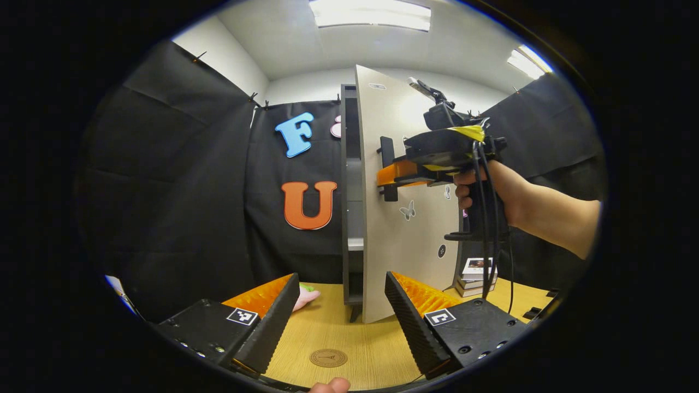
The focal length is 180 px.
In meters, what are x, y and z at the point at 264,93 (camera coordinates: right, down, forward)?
(-0.933, -1.347, 1.466)

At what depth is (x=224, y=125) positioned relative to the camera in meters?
0.717

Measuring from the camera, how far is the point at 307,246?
932 mm

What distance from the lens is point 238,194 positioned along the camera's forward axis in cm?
86.0

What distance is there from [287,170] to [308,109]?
524 millimetres

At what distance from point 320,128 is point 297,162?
29.7 cm

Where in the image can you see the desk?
(338, 333)

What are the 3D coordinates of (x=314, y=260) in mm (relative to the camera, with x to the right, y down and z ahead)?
(-188, 398, 925)

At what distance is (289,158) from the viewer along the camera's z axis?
100.4 centimetres

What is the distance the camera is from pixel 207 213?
652mm

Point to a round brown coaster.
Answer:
(328, 357)

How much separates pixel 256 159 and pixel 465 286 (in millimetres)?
1337

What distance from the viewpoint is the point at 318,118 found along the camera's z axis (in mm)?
1052

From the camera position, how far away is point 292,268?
0.927 metres

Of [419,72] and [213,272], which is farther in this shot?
[419,72]

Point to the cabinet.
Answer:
(349, 219)

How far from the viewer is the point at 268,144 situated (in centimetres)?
99.9

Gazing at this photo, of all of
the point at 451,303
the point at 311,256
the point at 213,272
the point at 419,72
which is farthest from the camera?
the point at 419,72

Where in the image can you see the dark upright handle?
(387, 150)

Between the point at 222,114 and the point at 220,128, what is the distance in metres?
0.102

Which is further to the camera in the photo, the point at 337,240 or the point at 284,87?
the point at 284,87
